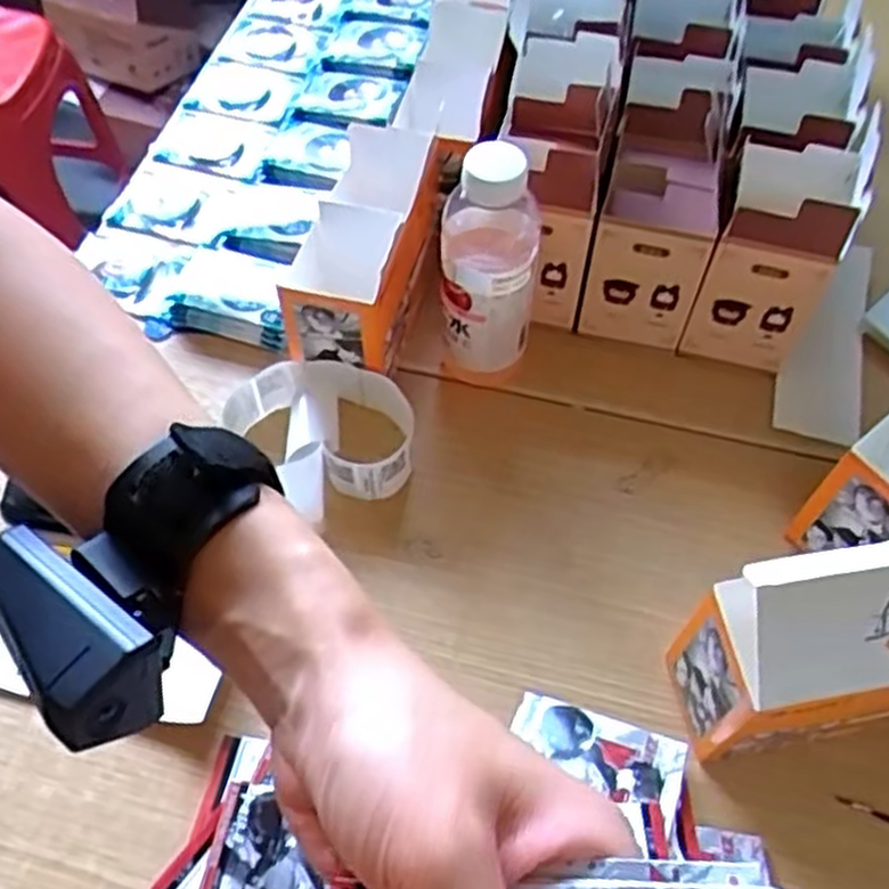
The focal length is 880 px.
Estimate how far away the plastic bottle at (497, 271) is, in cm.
61.9
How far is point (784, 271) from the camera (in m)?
0.62
